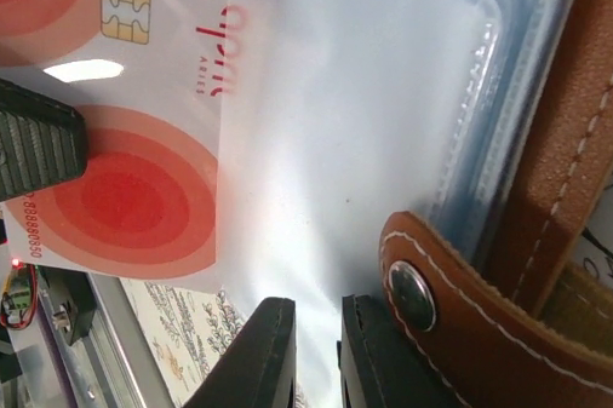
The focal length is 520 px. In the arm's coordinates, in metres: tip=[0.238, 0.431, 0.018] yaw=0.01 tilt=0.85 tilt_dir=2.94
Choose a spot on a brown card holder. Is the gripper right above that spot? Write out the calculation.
Brown card holder: pixel (546, 355)
Spot straight below the gripper: (332, 320)
Offset right in the picture ≈ 0.042 m
Offset up in the picture ≈ 0.022 m, ignoring height (the point only appears below the landing spot because of the viewpoint)
Picture right, in the arm's axes = (cos(yaw), sin(yaw)) = (cos(0.01), sin(0.01)) = (1.000, 0.010)
Picture up, in the arm's axes = (-sin(yaw), cos(yaw)) = (-0.010, 1.000)
Move = offset right × picture right + offset up × picture up = 0.042 × (1.000, 0.010) + 0.022 × (-0.010, 1.000) = (0.042, 0.022) m
New position = tip + move = (0.238, 0.431) + (0.042, 0.022) = (0.280, 0.453) m
Length of the move = √(0.042² + 0.022²) = 0.047 m
Lined up (within 0.02 m)? 0.047 ≥ 0.02, so no
